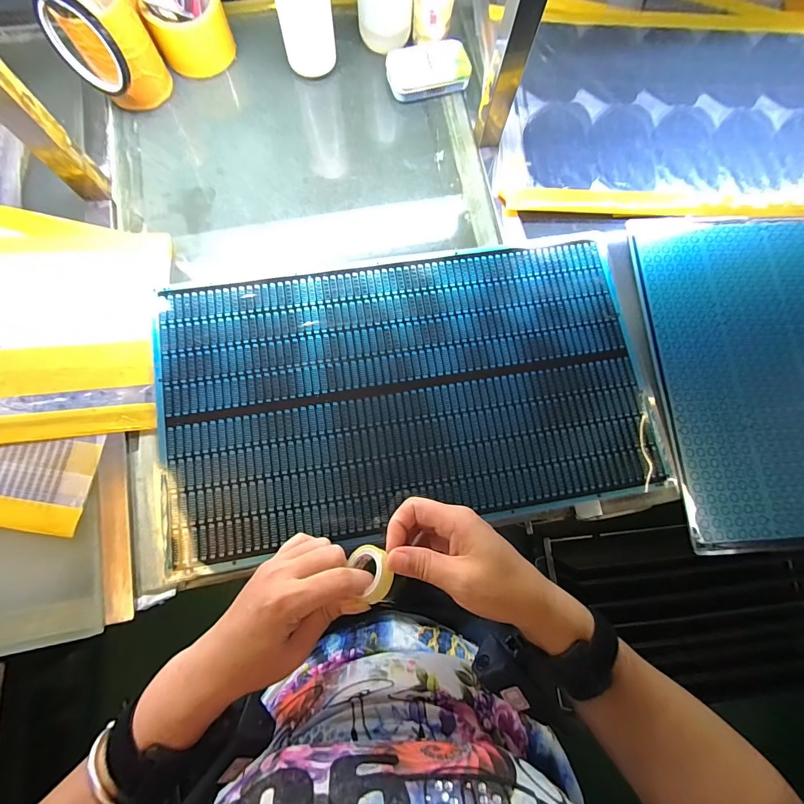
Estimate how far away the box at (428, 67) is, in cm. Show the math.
Opposite edges: (386, 80), (470, 62)
Real size ≈ 11.9 cm
Size in the image = √((470 − 386)² + (80 − 62)²) = 86 px
Focal length ≈ 380 px
Distance = focal length × real size ÷ size in the image = 380 × 11.9 ÷ 86 = 52.6 cm
